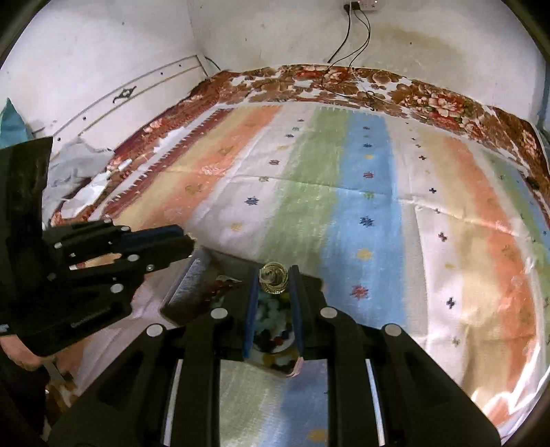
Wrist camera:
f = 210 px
**Question:** dist the striped pastel cloth at pixel column 361, row 192 to the red floral blanket at pixel column 344, row 82?
**Answer:** 734mm

**Question:** Which of the two, the striped pastel cloth at pixel column 361, row 192 or the red floral blanket at pixel column 344, row 82, is further from the camera?
**Answer:** the red floral blanket

**Question:** Is point column 175, row 203 nearer than 200mm to the camera or not?
**Answer:** no

**Question:** farther from camera: point column 130, row 289 or point column 215, row 295?
**Answer:** point column 215, row 295

